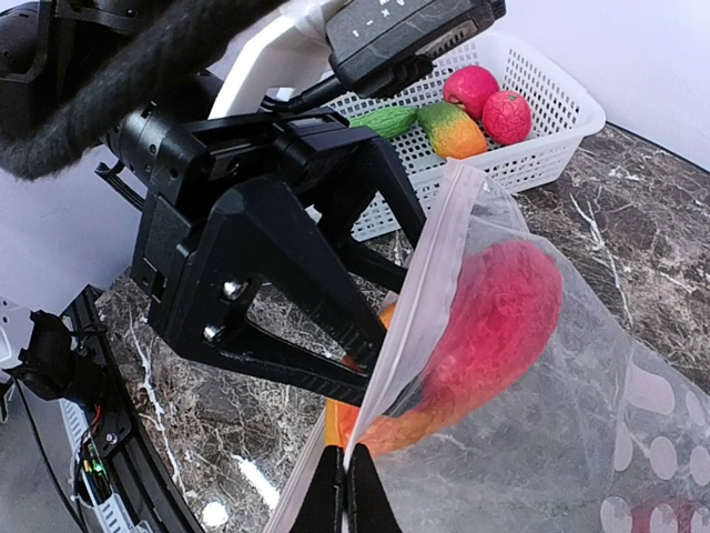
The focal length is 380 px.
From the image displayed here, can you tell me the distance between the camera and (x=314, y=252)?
0.095 m

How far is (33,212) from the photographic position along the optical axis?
17.27 inches

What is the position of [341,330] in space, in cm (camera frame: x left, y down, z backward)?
(0.1, 1.7, -9.9)

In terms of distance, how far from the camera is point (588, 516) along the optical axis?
0.212m

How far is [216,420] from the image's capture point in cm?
35.7

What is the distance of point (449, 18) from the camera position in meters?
0.080

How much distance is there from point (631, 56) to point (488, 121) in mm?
235

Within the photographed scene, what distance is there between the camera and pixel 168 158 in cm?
9.0

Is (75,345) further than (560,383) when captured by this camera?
Yes

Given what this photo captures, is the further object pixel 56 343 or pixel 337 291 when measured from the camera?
pixel 56 343

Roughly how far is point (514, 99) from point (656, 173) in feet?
0.695

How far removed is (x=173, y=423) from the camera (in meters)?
0.368

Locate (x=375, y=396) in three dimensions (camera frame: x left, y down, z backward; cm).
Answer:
(-0.8, 3.2, -9.1)

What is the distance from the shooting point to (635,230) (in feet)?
1.094

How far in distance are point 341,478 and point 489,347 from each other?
7.3 centimetres

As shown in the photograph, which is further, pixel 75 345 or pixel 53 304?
pixel 53 304

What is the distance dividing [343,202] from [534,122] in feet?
1.263
